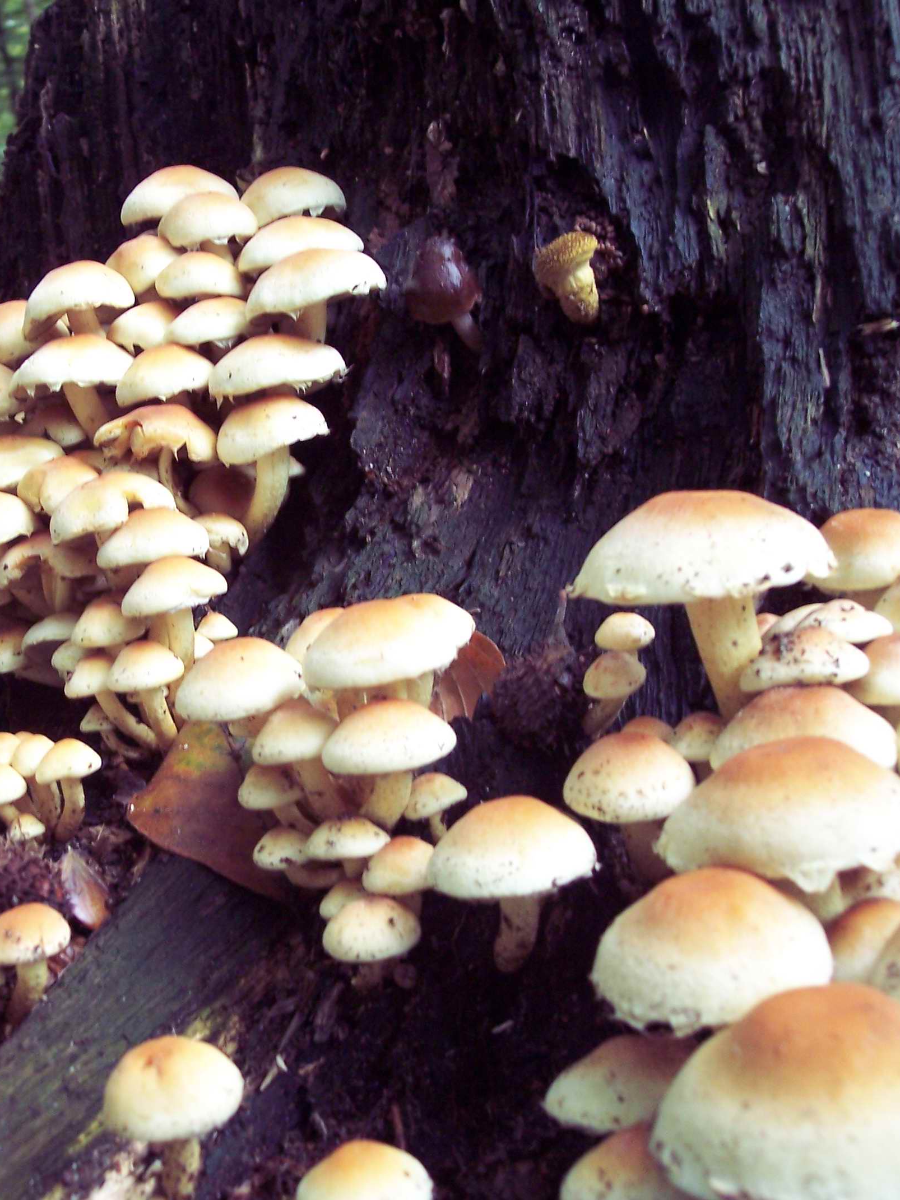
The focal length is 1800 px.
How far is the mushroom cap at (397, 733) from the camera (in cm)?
48.0
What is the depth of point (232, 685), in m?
0.502
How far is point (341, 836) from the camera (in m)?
0.456
